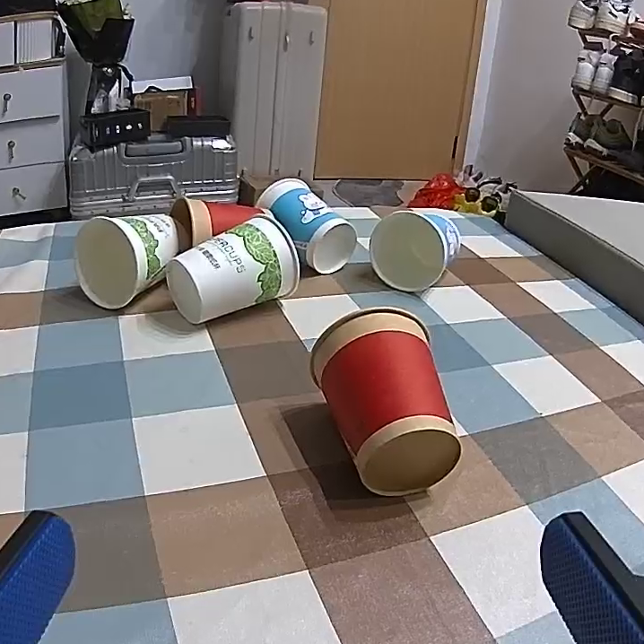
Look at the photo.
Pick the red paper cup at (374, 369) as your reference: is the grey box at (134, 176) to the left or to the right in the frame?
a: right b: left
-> b: left
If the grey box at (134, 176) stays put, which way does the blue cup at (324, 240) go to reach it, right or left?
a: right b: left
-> b: left
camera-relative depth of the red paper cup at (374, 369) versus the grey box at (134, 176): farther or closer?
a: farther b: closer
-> b: closer
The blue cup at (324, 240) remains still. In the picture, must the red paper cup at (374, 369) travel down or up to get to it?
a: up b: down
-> a: up
